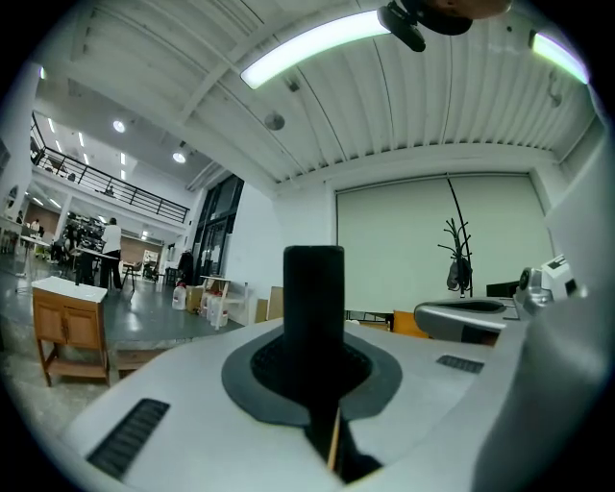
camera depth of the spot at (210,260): 400 cm
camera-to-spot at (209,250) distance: 421 cm
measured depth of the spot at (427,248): 149 cm
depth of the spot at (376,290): 169 cm
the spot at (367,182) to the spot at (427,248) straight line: 127 cm
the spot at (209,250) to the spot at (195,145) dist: 363 cm
